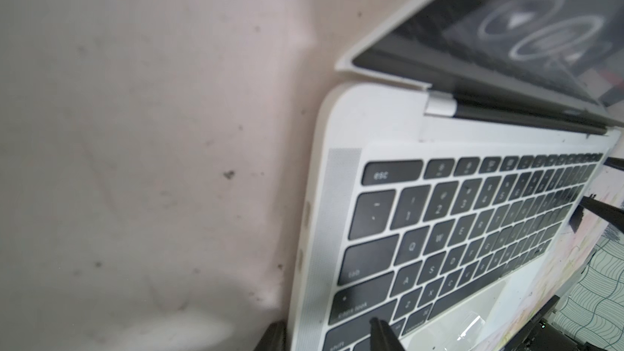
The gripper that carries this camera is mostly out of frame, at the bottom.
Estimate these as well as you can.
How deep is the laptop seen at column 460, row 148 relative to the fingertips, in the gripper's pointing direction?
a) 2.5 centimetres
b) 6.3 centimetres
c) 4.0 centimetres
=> a
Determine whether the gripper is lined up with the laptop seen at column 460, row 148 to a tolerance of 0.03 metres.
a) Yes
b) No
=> b
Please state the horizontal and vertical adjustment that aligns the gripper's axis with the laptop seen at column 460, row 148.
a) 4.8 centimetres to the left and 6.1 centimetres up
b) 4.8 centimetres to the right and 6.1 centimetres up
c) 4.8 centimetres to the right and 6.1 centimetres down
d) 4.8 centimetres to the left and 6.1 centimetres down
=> b
